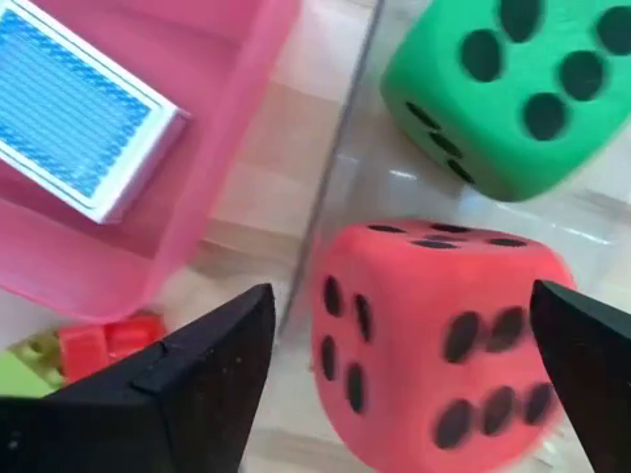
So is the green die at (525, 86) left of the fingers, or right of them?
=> It's right for the green die at (525, 86).
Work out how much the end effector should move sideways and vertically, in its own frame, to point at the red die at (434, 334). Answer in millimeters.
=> The in-plane displacement from the gripper axis to the red die at (434, 334) amounts to 9 mm to the right and 21 mm down.
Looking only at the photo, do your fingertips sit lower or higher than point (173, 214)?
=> In the photo, the fingertips appear lower than point (173, 214).
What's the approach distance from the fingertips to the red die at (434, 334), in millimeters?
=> Looks like 19 mm.
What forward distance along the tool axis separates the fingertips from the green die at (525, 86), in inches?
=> About 2.3 in along the axis.
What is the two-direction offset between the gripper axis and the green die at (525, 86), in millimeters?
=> Move the gripper 42 mm to the right and 51 mm up.
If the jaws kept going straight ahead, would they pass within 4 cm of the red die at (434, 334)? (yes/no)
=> Yes
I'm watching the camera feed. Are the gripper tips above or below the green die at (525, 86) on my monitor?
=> The gripper tips appear below the green die at (525, 86) in the photo.
